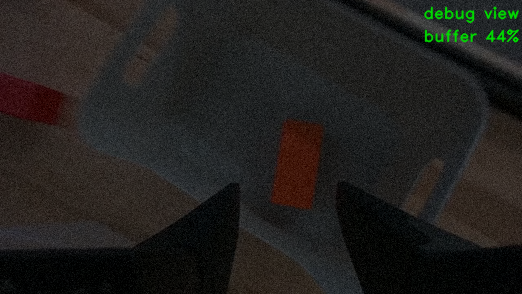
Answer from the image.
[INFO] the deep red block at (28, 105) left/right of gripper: left
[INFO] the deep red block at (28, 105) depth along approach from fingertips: 105 millimeters
